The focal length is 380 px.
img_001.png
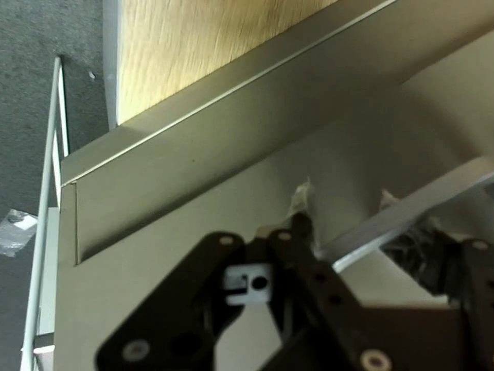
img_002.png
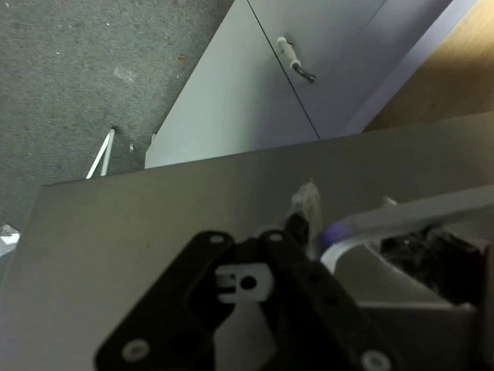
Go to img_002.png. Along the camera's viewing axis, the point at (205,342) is 0.08 metres out.
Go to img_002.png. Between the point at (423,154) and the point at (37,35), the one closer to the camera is the point at (423,154).
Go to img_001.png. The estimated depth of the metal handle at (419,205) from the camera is 0.14 metres.
